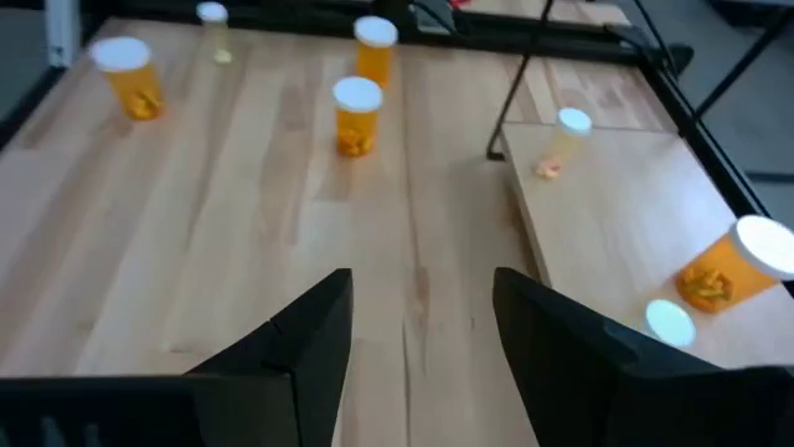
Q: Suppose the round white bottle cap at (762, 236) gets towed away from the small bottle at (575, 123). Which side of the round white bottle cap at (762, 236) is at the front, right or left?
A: right
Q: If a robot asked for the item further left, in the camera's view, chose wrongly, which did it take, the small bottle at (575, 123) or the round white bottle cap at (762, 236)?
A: the round white bottle cap
